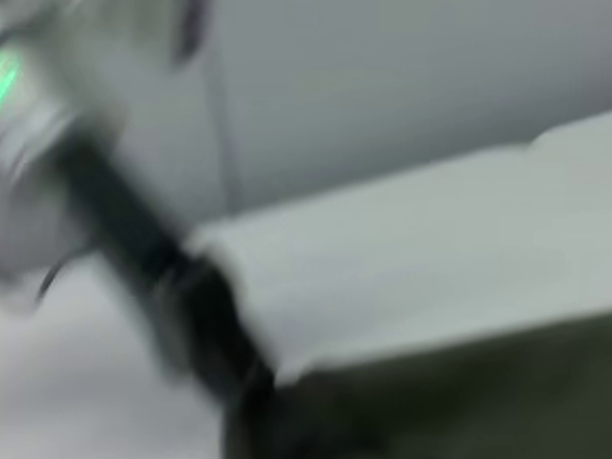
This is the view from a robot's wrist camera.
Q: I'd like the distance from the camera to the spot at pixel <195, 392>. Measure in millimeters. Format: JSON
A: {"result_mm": 631}
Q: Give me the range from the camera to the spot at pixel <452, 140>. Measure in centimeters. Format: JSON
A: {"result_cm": 99.0}
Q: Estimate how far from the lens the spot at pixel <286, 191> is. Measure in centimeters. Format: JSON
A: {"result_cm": 95.3}
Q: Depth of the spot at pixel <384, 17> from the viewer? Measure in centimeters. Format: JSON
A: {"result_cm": 94.5}
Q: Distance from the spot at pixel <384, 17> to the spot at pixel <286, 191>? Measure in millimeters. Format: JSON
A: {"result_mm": 149}
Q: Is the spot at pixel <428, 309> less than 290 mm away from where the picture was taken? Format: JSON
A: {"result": false}
